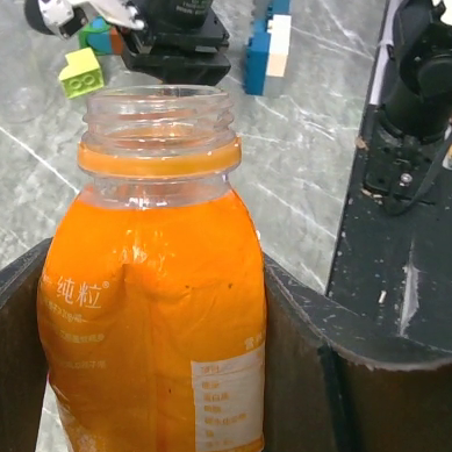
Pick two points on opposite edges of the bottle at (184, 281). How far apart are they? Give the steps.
Real size ≈ 5.2 cm
Endpoints: (41, 281), (263, 281)
Apparent size = 263 - 41 = 222 px
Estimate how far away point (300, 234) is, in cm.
43.1
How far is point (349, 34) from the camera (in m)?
0.575
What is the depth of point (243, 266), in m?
0.101
